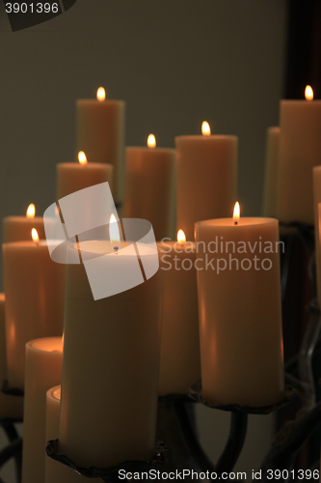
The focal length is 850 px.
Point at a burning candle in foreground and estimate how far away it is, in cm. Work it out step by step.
Pixel: (115, 356)
Opposite edges: (105, 467), (115, 223)
Apparent size = sqrt((115 - 105)**2 + (467 - 223)**2) = 244 px
True size ~ 17.5 cm
Distance = focal length * true size / apparent size = 850 * 17.5 / 244 = 61.0 cm
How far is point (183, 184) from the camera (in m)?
0.849
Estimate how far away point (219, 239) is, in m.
0.651
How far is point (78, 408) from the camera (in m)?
0.614
